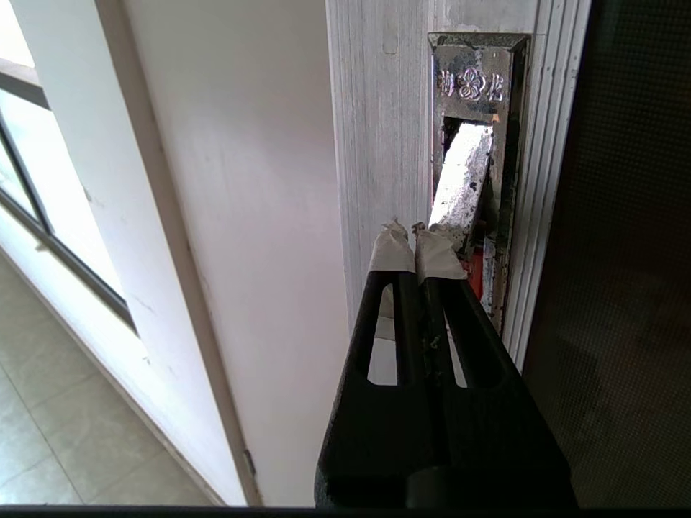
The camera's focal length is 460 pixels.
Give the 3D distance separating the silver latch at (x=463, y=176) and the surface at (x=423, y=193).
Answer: About 23 mm.
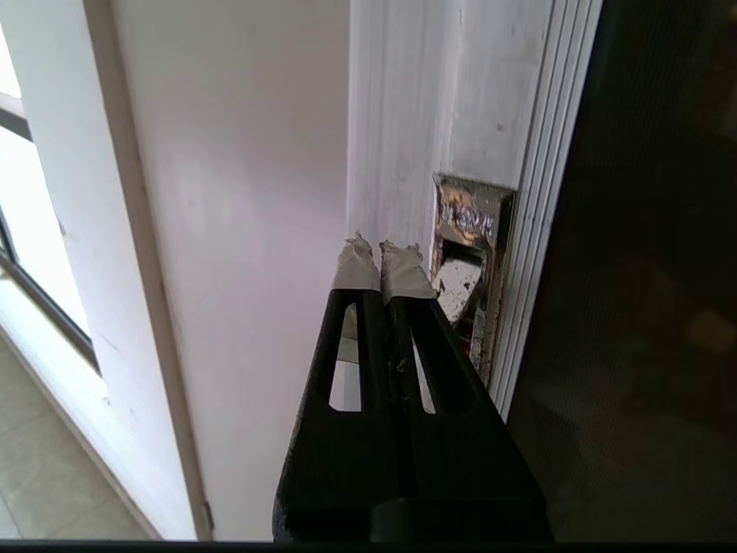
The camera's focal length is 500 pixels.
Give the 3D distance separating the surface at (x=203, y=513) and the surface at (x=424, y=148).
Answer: About 1311 mm.
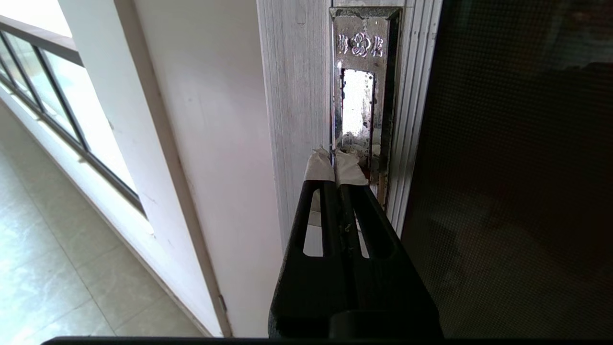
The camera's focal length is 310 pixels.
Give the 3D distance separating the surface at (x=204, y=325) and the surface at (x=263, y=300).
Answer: About 795 mm.
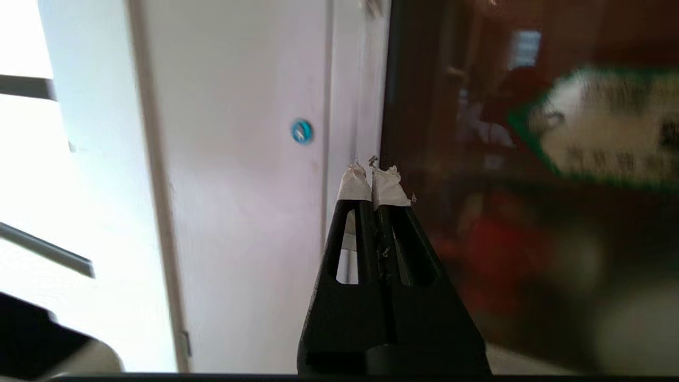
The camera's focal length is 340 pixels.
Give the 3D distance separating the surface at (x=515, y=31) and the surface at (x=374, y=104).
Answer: About 173 mm.
